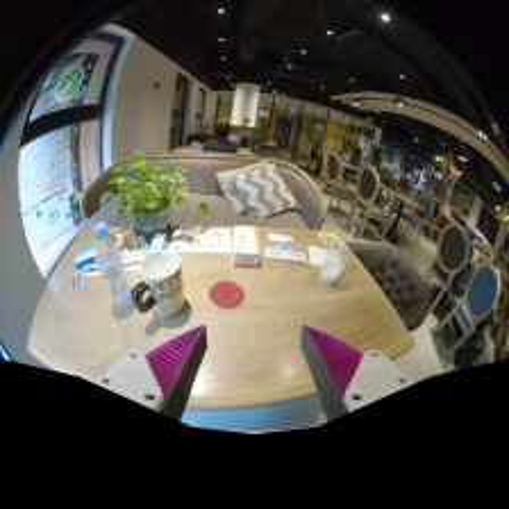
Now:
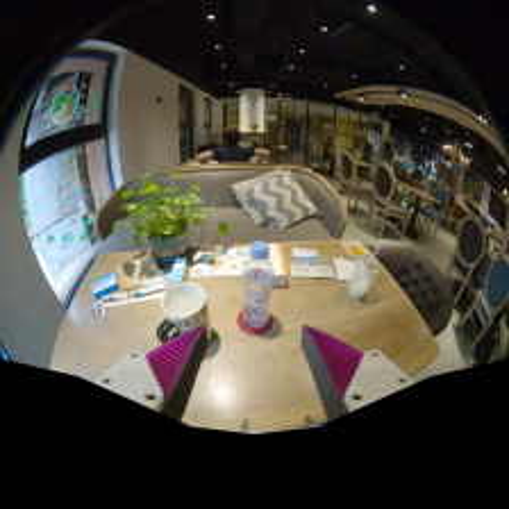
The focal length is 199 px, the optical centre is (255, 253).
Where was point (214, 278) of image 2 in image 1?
[191, 253]
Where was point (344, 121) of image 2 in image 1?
[335, 123]
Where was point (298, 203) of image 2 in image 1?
[280, 195]
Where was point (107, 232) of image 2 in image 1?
[93, 211]
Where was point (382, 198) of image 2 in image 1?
[365, 200]
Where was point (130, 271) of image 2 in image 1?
[112, 243]
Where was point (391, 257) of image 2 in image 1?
[368, 254]
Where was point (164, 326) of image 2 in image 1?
[139, 287]
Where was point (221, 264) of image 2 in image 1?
[198, 242]
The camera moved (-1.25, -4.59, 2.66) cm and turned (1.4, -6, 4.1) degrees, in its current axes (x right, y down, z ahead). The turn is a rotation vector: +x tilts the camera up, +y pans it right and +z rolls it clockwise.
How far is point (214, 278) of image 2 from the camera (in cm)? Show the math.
Match in image 1: (191, 253)
Lens distortion: small
With the camera's turn undone = (191, 253) rotated by (-1.4, 6, -4.1) degrees = (214, 262)
Shift in y = 262 - 278 = -16 px
Pixels from centre = 262 - 253 = 9 px
Depth = (focal length · move down - pixels from centre · move ahead) / shift = (199 · (-4.59) - 9 · 2.66) / (-16) = (-913.41 - 23.94) / (-16) = -937.35 / (-16) = 58.6 cm
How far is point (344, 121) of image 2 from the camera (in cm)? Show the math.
Match in image 1: (335, 123)
Lens distortion: too large to triangulate
Depth ≈ 481.8 cm
